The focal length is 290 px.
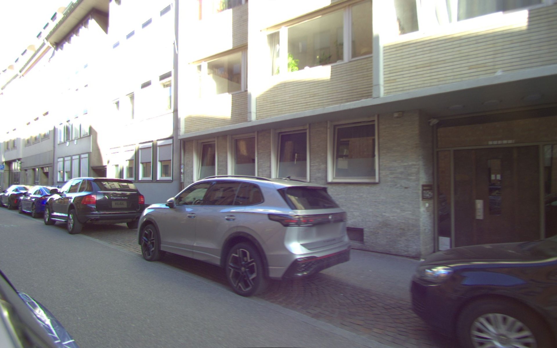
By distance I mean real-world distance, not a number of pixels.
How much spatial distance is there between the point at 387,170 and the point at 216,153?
5.58 meters

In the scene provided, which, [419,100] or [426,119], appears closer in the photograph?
[419,100]

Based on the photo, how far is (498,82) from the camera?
4.58 meters

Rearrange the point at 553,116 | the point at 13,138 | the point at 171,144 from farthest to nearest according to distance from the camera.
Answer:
the point at 13,138 > the point at 171,144 > the point at 553,116

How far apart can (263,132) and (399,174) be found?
399 centimetres

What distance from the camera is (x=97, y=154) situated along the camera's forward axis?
17.2m

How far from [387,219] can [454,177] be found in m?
1.70

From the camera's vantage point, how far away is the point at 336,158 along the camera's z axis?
737cm

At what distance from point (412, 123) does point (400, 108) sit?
40 cm

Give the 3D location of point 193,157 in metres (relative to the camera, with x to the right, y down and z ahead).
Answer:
(-2.96, -0.56, 10.54)

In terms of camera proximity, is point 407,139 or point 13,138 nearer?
point 407,139

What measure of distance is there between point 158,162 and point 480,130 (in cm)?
1200

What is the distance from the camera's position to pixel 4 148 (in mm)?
32984

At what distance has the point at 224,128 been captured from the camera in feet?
28.8

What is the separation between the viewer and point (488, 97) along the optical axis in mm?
5276

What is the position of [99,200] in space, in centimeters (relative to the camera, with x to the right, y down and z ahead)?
(-510, 77, 846)

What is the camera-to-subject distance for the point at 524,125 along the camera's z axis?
887 centimetres

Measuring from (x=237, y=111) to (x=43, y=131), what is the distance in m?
23.6

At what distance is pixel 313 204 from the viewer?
3.95 metres

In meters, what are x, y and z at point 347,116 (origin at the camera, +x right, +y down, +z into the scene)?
(1.75, -1.31, 6.89)

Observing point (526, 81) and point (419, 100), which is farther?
point (419, 100)

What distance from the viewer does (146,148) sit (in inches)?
503

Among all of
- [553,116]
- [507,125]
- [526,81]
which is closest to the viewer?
[526,81]
